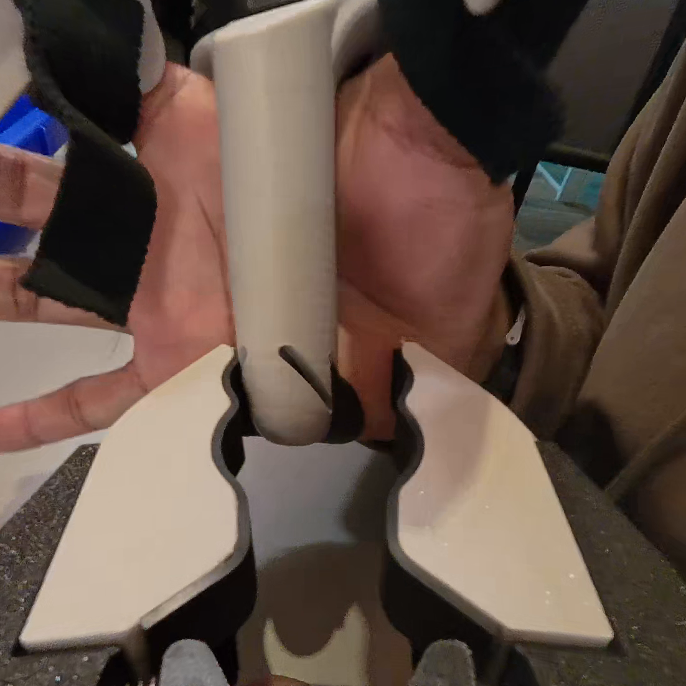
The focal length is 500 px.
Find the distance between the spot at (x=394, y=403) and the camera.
The spot at (x=394, y=403) sits about 0.129 m away.
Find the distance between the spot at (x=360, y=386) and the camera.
The spot at (x=360, y=386) sits about 0.137 m away.
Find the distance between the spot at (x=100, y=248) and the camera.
The spot at (x=100, y=248) sits about 0.111 m away.
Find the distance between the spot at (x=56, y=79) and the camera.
The spot at (x=56, y=79) sits about 0.105 m away.
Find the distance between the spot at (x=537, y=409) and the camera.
The spot at (x=537, y=409) sits about 0.218 m away.
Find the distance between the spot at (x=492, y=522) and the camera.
The spot at (x=492, y=522) sits about 0.075 m away.
